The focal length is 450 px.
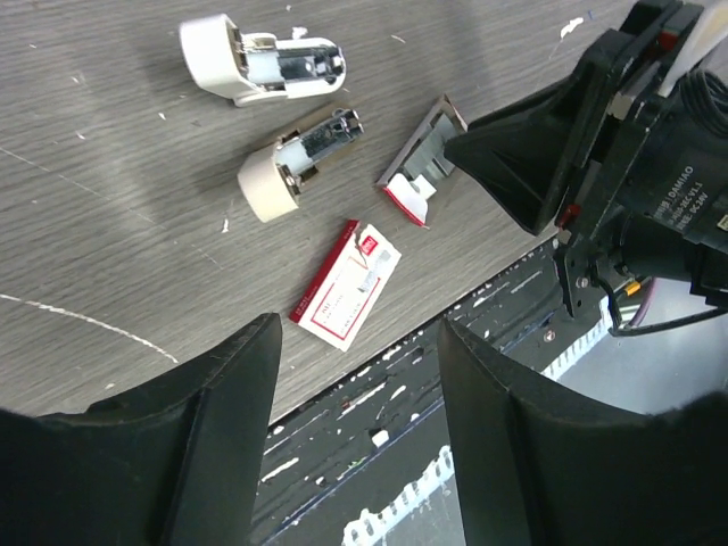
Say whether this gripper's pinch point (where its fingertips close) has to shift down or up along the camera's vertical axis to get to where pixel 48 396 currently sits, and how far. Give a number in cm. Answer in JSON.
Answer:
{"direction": "down", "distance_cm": 3.7}

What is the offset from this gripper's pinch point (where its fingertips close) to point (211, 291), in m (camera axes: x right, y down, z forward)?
(-0.076, -0.008, 0.078)

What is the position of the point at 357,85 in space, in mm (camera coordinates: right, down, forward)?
(-4, -108, 253)

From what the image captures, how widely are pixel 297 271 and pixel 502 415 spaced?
184mm

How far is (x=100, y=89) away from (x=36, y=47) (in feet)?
0.08

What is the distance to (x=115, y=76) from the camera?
0.625 ft

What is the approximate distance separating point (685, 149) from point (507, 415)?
15.7 centimetres

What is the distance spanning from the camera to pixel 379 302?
0.29 m

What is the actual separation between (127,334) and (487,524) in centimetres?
18.3

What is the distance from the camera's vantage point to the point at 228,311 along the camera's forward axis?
234 mm

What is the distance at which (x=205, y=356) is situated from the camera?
4.11 inches

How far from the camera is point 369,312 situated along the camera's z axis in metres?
0.28

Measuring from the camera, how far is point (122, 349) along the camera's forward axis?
209 millimetres

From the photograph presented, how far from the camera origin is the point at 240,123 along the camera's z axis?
0.22 metres

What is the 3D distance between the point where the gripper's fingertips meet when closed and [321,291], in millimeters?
98

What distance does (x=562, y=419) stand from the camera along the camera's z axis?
0.07m

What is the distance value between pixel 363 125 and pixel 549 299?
0.753ft

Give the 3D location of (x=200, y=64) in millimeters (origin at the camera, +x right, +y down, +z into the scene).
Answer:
(-55, -71, 150)

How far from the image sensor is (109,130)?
0.631 feet

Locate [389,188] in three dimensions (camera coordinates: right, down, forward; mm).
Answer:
(15, -51, 263)

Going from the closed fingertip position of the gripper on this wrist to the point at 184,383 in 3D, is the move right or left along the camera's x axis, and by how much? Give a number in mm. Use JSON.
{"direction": "left", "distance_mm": 33}

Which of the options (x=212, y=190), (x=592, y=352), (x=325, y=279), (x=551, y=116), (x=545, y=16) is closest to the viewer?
(x=551, y=116)

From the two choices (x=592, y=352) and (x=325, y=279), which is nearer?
(x=325, y=279)

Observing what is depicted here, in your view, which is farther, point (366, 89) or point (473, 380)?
point (366, 89)

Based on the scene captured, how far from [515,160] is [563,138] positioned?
3.4 centimetres

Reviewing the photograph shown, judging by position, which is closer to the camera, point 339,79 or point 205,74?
point 205,74

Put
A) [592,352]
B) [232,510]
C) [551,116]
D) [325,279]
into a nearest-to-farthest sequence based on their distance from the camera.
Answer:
1. [232,510]
2. [551,116]
3. [325,279]
4. [592,352]
